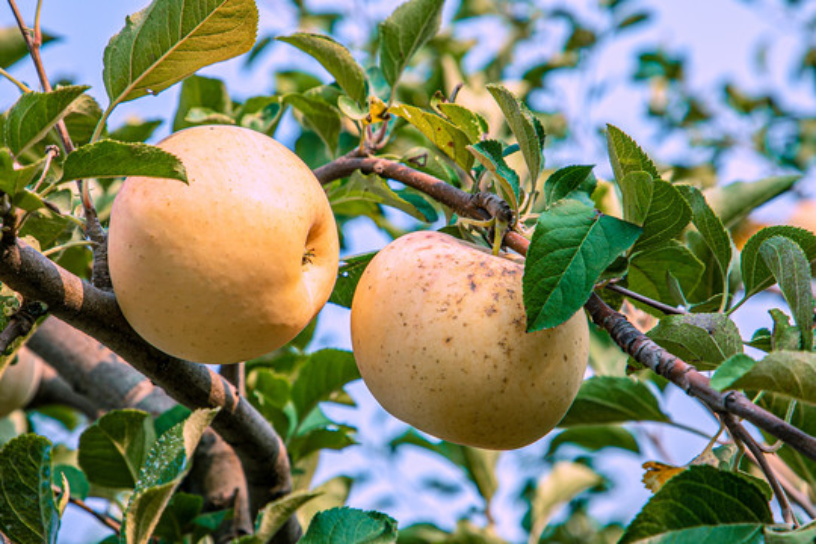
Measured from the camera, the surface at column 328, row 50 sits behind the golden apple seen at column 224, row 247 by 0.102 m.
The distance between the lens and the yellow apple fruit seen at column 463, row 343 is 0.372 m.
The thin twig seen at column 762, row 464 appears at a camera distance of 0.359 m.
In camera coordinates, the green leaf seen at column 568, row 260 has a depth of 0.358 m.
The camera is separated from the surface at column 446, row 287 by 0.382 m.
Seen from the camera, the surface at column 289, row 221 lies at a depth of 0.376 m.
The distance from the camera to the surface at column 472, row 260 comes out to 0.391 m.
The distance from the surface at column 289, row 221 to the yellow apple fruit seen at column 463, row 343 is 0.069 m.
